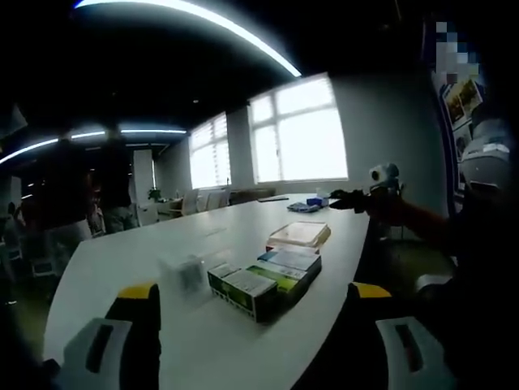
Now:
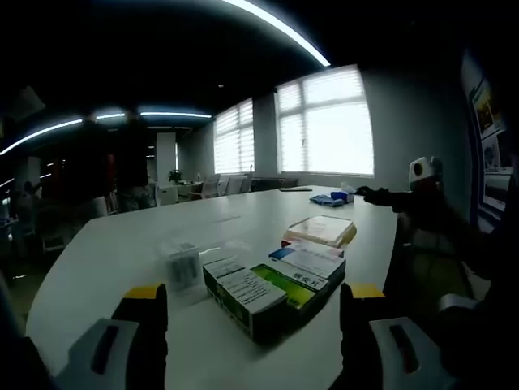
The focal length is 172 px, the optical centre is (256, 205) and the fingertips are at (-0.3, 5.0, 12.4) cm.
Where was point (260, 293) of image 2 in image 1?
[257, 284]
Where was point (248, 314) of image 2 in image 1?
[251, 298]
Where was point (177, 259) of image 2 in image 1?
[185, 268]
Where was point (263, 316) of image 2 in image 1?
[263, 298]
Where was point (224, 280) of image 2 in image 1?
[228, 278]
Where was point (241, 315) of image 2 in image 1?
[245, 302]
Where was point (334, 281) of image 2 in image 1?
[312, 272]
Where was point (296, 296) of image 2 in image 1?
[283, 285]
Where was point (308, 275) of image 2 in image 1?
[291, 270]
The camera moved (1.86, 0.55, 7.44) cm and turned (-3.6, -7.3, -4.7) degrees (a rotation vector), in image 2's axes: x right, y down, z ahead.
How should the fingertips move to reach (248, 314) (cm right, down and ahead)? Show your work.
Same point in image 1: (251, 298)
Lens distortion: too large to triangulate
Depth by eye ≈ 14.9 cm
Right of the camera ≈ -0.8 cm
Down from the camera ≈ 11.1 cm
From the fingertips = (right, down, depth) - fingertips = (-0.8, 11.1, 14.9) - (-0.3, 5.0, 12.4) = (-0.5, 6.1, 2.5) cm
Between the fingers? no
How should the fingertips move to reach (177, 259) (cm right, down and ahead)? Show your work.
Same point in image 1: (185, 268)
Lens distortion: significant, but it mostly cancels in the depth
With the camera's turn undone = (185, 268) rotated by (3.6, 7.3, 4.7) degrees = (206, 249)
Parallax in x = 206 - 177 = 29 px
Pixels from centre = 206 - 256 = -50 px
Depth = (focal length · move right - pixels from centre · move ahead) / parallax = (172 · 1.86 - (-50) · 7.44) / 29 = (319.92 - (-372)) / 29 = 691.92 / 29 = 23.9 cm
Right of the camera ≈ -12.5 cm
Down from the camera ≈ 8.4 cm
From the fingertips = (right, down, depth) - fingertips = (-12.5, 8.4, 23.9) - (-0.3, 5.0, 12.4) = (-12.2, 3.4, 11.5) cm
Between the fingers? no
